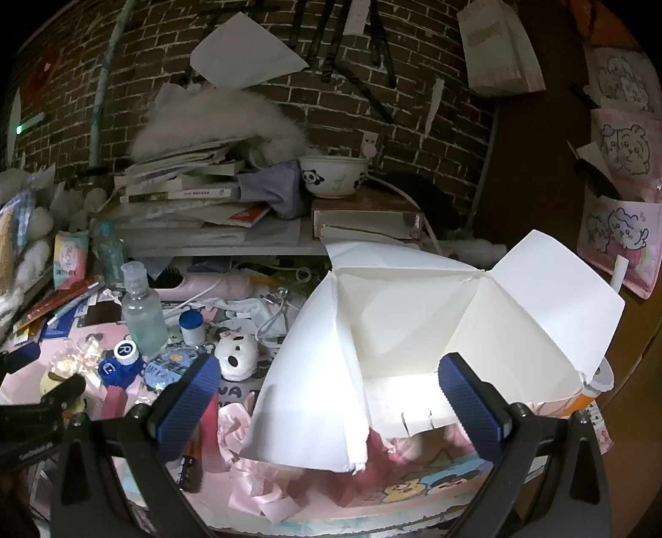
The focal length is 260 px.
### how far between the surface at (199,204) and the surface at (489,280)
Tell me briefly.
40.1 centimetres

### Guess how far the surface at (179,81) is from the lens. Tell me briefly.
46.6 centimetres, roughly.

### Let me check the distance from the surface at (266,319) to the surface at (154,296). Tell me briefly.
~15.0 centimetres

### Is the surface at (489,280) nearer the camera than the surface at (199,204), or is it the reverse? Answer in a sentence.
The surface at (489,280) is nearer.

